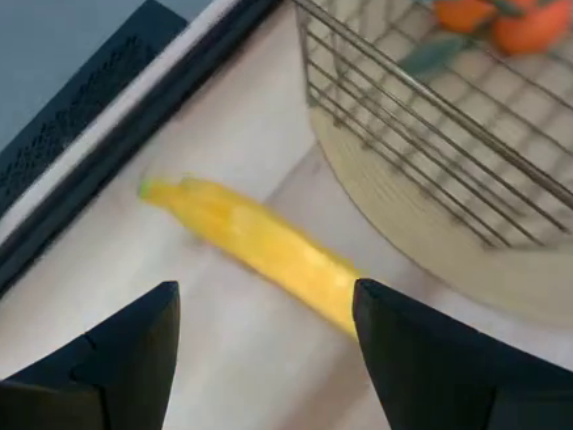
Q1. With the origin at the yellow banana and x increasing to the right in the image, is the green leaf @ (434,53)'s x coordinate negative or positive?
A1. positive

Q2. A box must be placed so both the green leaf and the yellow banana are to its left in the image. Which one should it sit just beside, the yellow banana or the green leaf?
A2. the green leaf

